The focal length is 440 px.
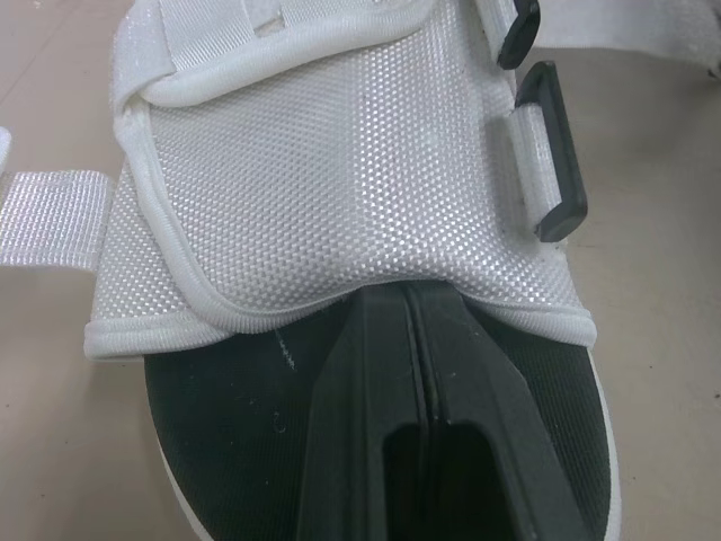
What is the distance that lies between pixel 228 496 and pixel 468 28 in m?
0.120

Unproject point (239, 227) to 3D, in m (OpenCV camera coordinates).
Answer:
(-0.027, -0.010, 0.099)

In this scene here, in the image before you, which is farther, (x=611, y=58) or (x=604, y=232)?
(x=611, y=58)

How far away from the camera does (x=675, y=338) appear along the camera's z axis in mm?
104

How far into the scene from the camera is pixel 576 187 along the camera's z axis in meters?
0.080

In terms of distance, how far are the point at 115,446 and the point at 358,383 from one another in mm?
85

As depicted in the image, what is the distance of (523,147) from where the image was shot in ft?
0.299

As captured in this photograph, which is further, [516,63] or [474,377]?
[516,63]

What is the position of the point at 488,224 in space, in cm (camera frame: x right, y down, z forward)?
(2.6, -1.0, 9.2)

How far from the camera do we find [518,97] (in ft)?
0.312

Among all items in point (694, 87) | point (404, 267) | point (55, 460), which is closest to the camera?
point (404, 267)

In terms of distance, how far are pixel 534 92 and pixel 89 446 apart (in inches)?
5.34

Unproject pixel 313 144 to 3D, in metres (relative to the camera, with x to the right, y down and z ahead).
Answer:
(-0.011, -0.029, 0.102)

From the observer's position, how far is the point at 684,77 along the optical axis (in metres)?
0.152

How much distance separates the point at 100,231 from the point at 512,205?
0.120 metres

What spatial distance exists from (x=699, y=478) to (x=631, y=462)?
0.042ft

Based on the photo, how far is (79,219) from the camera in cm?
13.6

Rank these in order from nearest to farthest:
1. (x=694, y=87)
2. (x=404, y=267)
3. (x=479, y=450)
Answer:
(x=479, y=450), (x=404, y=267), (x=694, y=87)

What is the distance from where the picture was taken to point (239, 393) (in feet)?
0.308

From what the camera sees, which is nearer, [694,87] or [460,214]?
[460,214]

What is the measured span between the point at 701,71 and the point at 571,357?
130 millimetres

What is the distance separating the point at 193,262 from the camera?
98 millimetres

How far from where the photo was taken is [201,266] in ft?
0.319
